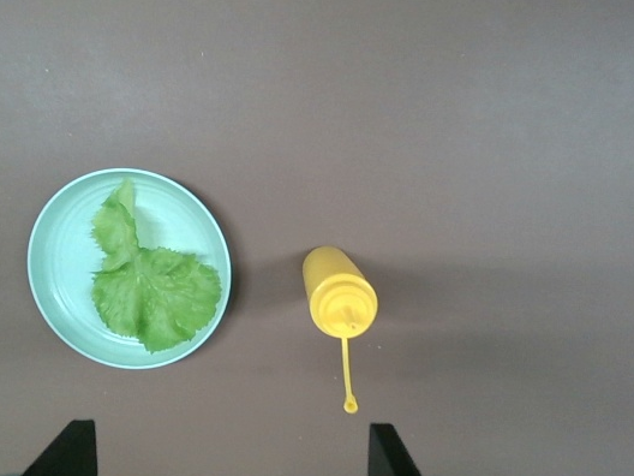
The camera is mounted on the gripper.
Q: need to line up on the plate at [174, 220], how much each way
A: left 7.7 cm and up 6.8 cm
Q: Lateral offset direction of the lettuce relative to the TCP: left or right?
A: left
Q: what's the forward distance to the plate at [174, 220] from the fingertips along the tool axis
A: 30.2 cm
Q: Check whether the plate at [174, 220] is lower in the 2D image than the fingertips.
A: no
